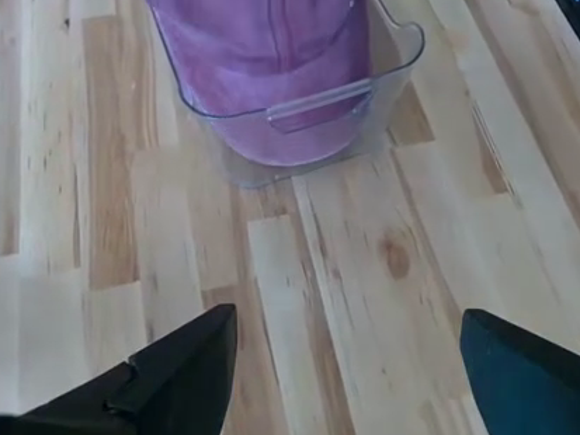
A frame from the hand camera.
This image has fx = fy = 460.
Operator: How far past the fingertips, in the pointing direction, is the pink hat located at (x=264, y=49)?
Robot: Still 9.1in.
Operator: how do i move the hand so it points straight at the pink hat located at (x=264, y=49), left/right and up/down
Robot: It needs 1.9in left and 3.1in up.
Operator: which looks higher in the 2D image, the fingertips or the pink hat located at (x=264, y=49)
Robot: The pink hat located at (x=264, y=49) is higher in the 2D image.
